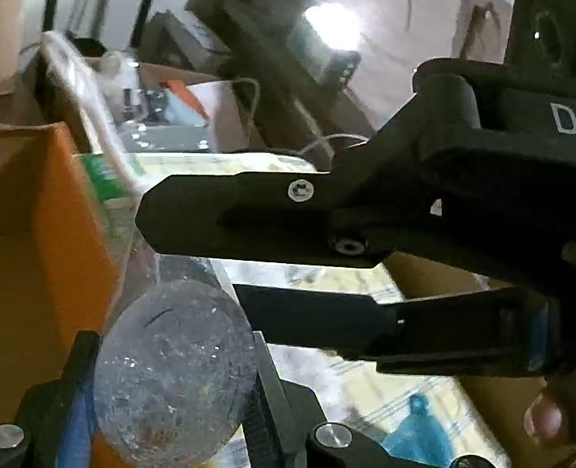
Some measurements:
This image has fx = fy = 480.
(1) Estimate how far from the lens pixel (192, 115) is. Answer in a sentence.
Solution: It's about 78.4 cm away.
(2) Tell me the distance between pixel (385, 324) and pixel (51, 190). Tell me briefly.
Solution: 20.8 cm or so.
(3) Depth to pixel (385, 324), please. Answer in a sentence.
Solution: I'd say 14.9 cm.
(4) which is nearer, pixel (51, 190) or pixel (435, 310)
Answer in a sentence.
Solution: Pixel (435, 310) is nearer.
